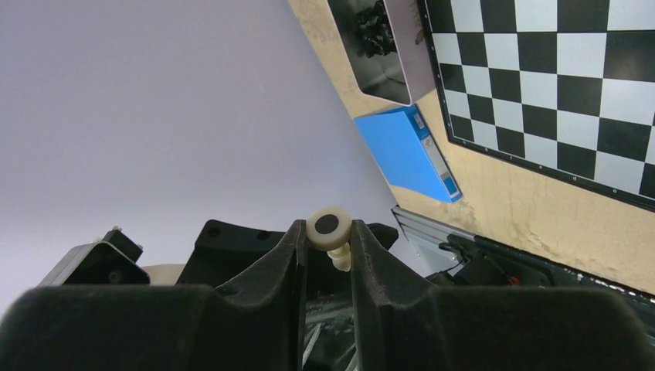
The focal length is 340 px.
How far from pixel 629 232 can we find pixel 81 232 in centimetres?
76.4

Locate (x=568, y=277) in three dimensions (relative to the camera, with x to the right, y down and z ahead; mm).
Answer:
(288, 107, 408)

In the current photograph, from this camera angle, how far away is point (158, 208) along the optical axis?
0.613m

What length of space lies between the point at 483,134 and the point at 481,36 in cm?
10.9

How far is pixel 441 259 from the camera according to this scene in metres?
0.716

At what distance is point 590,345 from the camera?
1.19 inches

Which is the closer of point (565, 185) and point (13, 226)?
point (565, 185)

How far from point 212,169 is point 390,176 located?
0.349 meters

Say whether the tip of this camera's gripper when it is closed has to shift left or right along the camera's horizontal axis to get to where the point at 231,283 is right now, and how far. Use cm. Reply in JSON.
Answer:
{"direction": "left", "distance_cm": 2.2}

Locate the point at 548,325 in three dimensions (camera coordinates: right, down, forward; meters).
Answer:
(0.020, 0.013, 0.031)

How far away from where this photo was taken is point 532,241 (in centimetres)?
43.1

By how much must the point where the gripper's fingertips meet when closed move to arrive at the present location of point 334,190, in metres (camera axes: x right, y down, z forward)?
(0.004, -0.016, 0.570)

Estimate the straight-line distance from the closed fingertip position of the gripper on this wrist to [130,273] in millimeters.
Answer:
133

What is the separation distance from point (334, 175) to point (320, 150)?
2.38 inches

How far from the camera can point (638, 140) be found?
23.6 centimetres

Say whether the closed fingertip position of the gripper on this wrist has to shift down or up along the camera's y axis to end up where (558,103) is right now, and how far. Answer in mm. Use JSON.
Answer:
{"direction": "up", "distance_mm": 86}

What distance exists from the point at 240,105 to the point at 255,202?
0.188 meters

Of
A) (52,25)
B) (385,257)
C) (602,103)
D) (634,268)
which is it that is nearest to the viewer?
(385,257)

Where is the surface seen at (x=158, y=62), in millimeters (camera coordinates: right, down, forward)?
(-306, -224, 582)

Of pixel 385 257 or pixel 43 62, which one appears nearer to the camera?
pixel 385 257

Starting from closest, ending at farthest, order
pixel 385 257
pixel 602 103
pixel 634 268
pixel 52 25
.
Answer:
pixel 385 257 < pixel 602 103 < pixel 634 268 < pixel 52 25

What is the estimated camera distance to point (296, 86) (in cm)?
66.3

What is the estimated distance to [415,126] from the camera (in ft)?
1.539

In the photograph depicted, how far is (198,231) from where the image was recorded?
643 mm

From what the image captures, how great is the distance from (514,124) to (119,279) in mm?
343

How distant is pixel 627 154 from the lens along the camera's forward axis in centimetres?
24.8

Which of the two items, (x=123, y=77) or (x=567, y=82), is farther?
(x=123, y=77)
